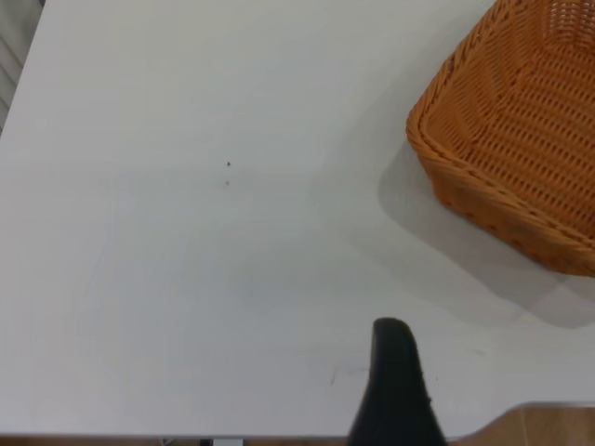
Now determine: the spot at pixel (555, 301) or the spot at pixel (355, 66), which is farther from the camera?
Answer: The spot at pixel (355, 66).
